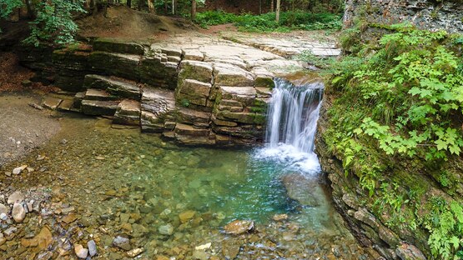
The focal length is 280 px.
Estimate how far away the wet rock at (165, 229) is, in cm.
518.4
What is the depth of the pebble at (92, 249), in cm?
457.6
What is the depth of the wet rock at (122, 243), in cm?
477.3
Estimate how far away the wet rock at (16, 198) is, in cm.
538.7
